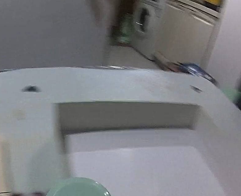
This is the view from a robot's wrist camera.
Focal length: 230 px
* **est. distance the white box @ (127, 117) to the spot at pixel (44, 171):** 166 millimeters
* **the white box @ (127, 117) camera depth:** 387 millimeters
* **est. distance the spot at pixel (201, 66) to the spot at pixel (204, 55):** 106 millimeters
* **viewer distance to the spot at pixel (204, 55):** 2013 millimeters
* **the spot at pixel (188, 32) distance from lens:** 2189 millimeters
